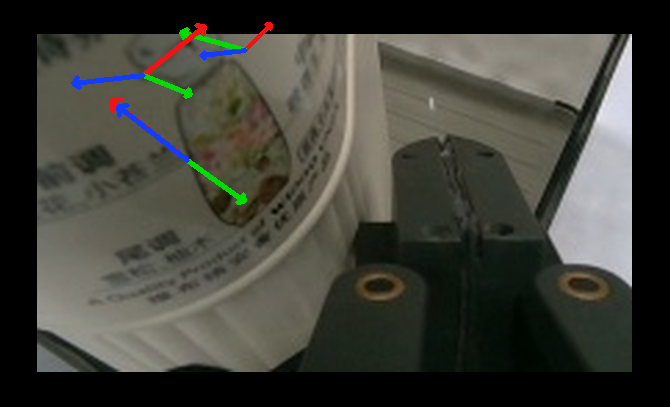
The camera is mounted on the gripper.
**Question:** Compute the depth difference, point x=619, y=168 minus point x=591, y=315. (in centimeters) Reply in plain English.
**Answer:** Point x=619, y=168 is farther from the camera than point x=591, y=315 by 13.3 cm.

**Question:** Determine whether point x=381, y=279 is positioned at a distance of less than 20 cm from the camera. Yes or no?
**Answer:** yes

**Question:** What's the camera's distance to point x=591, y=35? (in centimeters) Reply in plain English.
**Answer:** By my estimate, point x=591, y=35 is 18.0 cm from the camera.

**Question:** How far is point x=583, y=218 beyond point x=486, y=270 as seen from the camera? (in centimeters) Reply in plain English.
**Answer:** The range offset of point x=583, y=218 beyond point x=486, y=270 is 11.0 cm.

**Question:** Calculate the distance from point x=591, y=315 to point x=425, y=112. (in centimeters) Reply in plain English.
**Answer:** Between point x=591, y=315 and point x=425, y=112, the distance is 16.2 cm.

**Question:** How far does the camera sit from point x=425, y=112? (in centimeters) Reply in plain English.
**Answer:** Along the camera's viewing axis, point x=425, y=112 is 22.0 cm out.

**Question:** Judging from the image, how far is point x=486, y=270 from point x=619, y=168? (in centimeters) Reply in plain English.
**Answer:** Point x=619, y=168 lies at a distance from point x=486, y=270 of about 14.1 cm.

